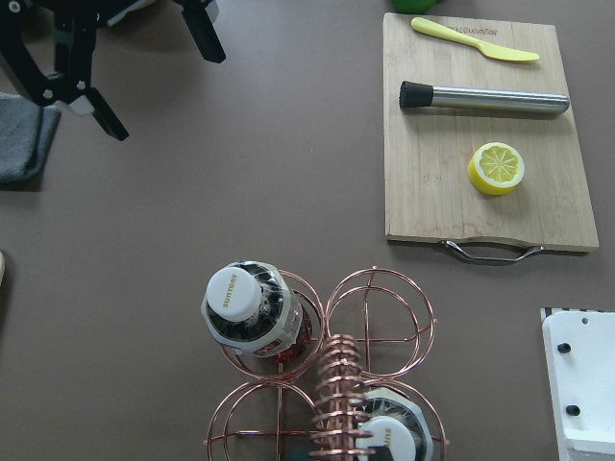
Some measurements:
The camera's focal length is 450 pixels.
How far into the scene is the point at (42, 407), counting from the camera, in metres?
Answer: Roughly 0.430 metres.
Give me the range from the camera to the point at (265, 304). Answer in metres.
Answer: Estimated at 0.310 metres.
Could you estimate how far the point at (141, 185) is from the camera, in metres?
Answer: That's 0.519 metres.
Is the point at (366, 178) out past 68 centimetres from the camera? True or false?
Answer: False.
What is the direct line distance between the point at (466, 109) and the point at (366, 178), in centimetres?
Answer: Straight line: 16.0 centimetres.
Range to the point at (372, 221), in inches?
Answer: Roughly 20.2 inches.
